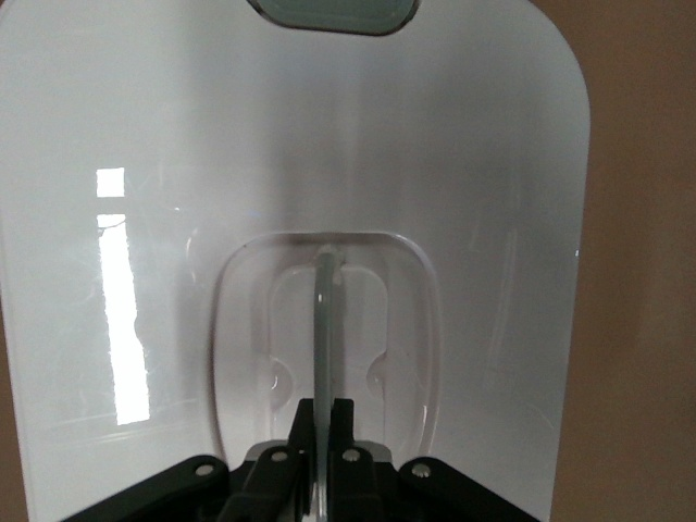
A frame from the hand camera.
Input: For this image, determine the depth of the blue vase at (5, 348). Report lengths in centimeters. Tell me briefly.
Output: This photo doesn't show any blue vase.
Input: Locate the handle blade with one point.
Output: (324, 359)
Input: Find the lid. Give the pixel, then the depth in centimeters.
Output: (164, 164), 20.7 centimetres
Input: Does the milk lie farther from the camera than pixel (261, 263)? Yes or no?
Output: I can't find the milk in this picture.
Input: Along the viewing direction, how far away is pixel (168, 362)? Report lengths in centimeters. Use a full sentence.
Output: Seen from the camera, pixel (168, 362) lies at a depth of 22.0 centimetres.
